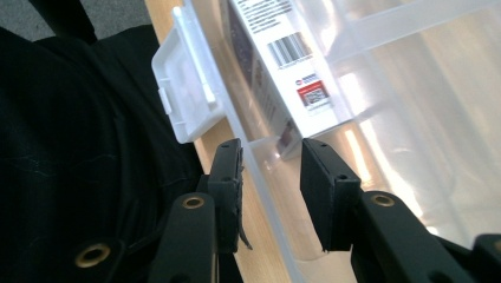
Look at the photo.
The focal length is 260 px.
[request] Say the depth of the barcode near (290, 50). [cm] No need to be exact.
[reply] 15 centimeters.
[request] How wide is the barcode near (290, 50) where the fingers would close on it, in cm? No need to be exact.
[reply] 2 centimeters.
